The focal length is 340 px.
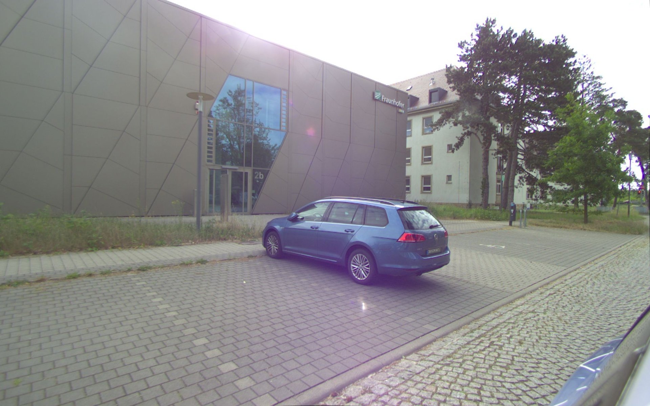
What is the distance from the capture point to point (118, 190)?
1471 centimetres

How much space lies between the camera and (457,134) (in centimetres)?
3559

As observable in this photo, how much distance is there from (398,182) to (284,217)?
21716 millimetres

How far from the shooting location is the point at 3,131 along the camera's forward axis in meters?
12.3

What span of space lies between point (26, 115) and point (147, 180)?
188 inches

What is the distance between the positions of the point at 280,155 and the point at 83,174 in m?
9.85

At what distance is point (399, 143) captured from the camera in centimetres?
2799

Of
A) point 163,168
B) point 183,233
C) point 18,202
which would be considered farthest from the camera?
point 163,168

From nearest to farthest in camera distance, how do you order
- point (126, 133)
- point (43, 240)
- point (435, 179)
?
point (43, 240), point (126, 133), point (435, 179)

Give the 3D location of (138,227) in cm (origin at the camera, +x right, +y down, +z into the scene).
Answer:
(-473, 72, 875)

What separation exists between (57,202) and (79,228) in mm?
7255

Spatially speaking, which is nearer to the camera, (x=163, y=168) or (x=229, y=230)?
(x=229, y=230)

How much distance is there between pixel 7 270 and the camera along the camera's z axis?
5.69 metres

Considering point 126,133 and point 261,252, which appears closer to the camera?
point 261,252

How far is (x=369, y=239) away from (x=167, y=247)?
5362 millimetres

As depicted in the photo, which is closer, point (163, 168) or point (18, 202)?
point (18, 202)

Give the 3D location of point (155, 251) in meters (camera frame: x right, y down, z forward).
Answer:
(-3.83, 1.18, 7.80)

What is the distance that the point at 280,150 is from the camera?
2025cm

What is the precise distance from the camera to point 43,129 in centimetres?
1303

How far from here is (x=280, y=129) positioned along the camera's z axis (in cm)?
2032

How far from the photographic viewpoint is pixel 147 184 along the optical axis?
50.9 ft

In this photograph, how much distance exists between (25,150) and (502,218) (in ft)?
87.4

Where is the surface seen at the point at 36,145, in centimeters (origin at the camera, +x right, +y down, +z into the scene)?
(-1089, -198, 1290)
